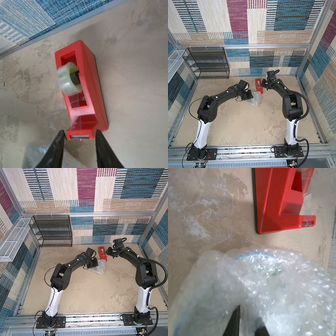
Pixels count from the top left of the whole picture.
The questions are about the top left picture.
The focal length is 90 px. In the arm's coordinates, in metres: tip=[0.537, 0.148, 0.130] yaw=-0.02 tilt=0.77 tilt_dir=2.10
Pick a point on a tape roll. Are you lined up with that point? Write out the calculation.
Tape roll: at (69, 79)
Where the gripper would land if it went straight down: (97, 124)
Error right in the image ≈ -0.032 m
Error up in the image ≈ 0.063 m
Image right, in the arm's axes = (cos(yaw), sin(yaw)) = (cos(-0.02), sin(-0.02)) = (1.000, -0.020)
Image up, in the arm's axes = (-sin(yaw), cos(yaw)) = (0.020, 1.000)
Move = error right × image right + error up × image up = -0.032 × (1.000, -0.020) + 0.063 × (0.020, 1.000) = (-0.031, 0.064) m
Target = tip + move = (0.537, 0.148) + (-0.031, 0.064) = (0.506, 0.212) m
Distance to move = √((-0.031)² + 0.064²) = 0.071 m
Lined up (within 0.02 m)? 0.071 ≥ 0.02, so no
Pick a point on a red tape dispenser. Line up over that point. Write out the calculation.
Red tape dispenser: at (84, 90)
Where the gripper would land if it went straight down: (97, 124)
Error right in the image ≈ -0.017 m
Error up in the image ≈ 0.049 m
Image right, in the arm's axes = (cos(yaw), sin(yaw)) = (cos(-0.02), sin(-0.02)) = (1.000, -0.020)
Image up, in the arm's axes = (-sin(yaw), cos(yaw)) = (0.020, 1.000)
Move = error right × image right + error up × image up = -0.017 × (1.000, -0.020) + 0.049 × (0.020, 1.000) = (-0.016, 0.049) m
Target = tip + move = (0.537, 0.148) + (-0.016, 0.049) = (0.521, 0.197) m
Distance to move = √((-0.016)² + 0.049²) = 0.052 m
Lined up already (within 0.02 m)? 0.052 ≥ 0.02, so no
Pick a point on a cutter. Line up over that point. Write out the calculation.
Cutter: at (80, 136)
Where the gripper would land if it went straight down: (97, 124)
Error right in the image ≈ -0.022 m
Error up in the image ≈ -0.014 m
Image right, in the arm's axes = (cos(yaw), sin(yaw)) = (cos(-0.02), sin(-0.02)) = (1.000, -0.020)
Image up, in the arm's axes = (-sin(yaw), cos(yaw)) = (0.020, 1.000)
Move = error right × image right + error up × image up = -0.022 × (1.000, -0.020) + (-0.014) × (0.020, 1.000) = (-0.022, -0.014) m
Target = tip + move = (0.537, 0.148) + (-0.022, -0.014) = (0.515, 0.134) m
Distance to move = √((-0.022)² + (-0.014)²) = 0.026 m
Lined up already (within 0.02 m)? 0.026 ≥ 0.02, so no
